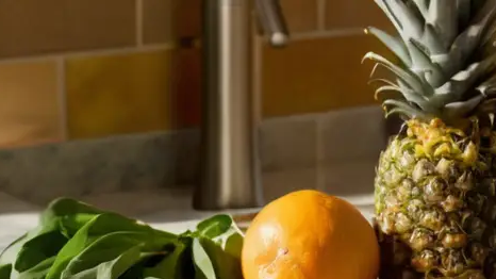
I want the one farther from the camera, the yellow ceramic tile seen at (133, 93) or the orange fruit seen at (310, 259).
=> That's the yellow ceramic tile.
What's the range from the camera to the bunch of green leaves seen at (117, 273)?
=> Looks like 1.35 m.
